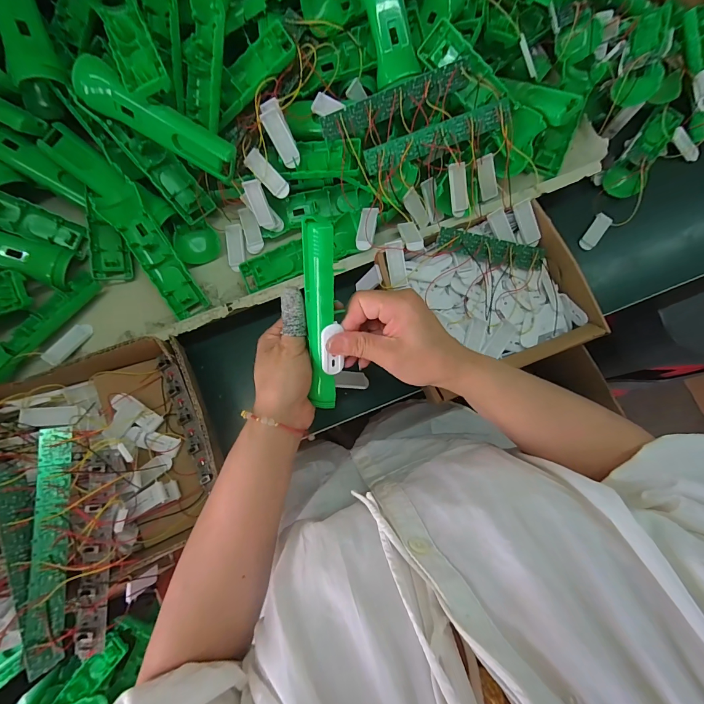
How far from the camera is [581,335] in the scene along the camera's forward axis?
15.18 inches

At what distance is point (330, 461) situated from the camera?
0.475 metres

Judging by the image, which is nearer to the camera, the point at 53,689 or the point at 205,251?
the point at 205,251

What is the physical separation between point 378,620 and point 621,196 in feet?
1.799

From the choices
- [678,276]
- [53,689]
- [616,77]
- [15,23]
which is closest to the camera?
[15,23]

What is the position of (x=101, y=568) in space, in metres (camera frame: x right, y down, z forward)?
(-0.219, 0.189, 0.307)

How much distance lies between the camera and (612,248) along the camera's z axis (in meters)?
0.460

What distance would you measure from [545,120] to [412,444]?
0.381m

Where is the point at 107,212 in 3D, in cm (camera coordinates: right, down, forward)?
(-26.4, -15.1, 37.8)

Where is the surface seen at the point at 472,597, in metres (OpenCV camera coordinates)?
(0.065, 0.133, 0.190)

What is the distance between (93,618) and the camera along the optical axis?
29.8cm

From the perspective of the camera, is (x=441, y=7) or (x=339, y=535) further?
(x=441, y=7)

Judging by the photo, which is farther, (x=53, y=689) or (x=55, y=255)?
(x=53, y=689)

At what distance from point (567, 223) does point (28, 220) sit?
26.45 inches

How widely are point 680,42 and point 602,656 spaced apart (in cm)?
61.8

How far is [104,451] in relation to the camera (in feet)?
1.085

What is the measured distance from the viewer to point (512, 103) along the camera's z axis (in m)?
0.372

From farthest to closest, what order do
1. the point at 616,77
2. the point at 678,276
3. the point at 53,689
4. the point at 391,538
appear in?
the point at 53,689 > the point at 678,276 > the point at 616,77 > the point at 391,538

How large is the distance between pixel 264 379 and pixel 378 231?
25.8 centimetres

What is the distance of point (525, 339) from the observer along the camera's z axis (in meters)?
0.403

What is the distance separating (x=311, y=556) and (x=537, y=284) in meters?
0.377

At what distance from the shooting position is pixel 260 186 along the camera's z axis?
15.24 inches

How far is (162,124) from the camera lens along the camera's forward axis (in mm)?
344
